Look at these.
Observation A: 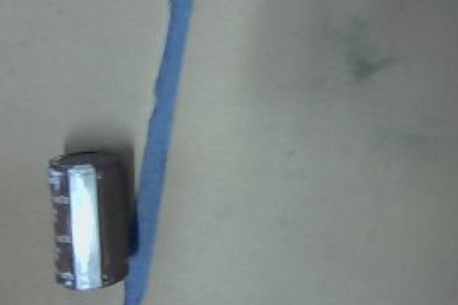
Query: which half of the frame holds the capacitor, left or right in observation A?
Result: Left
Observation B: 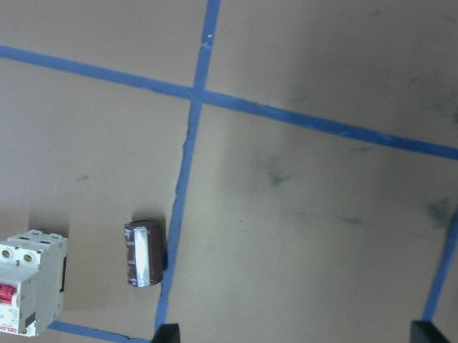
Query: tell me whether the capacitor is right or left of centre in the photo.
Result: Left
